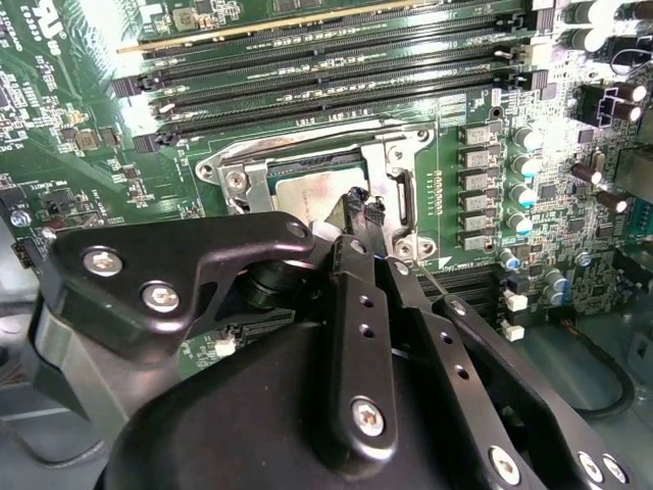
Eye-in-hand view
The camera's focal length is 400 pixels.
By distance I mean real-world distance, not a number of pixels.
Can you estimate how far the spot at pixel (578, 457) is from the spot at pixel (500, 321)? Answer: 5.5in
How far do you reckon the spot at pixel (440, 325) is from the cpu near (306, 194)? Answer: 3.6in
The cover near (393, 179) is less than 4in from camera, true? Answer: no
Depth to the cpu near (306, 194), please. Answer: 6.9in
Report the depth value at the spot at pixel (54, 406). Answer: 9.0in
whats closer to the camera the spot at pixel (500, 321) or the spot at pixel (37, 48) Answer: the spot at pixel (37, 48)
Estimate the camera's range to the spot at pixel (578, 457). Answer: 3.0in
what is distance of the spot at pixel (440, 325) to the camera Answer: 4.0in
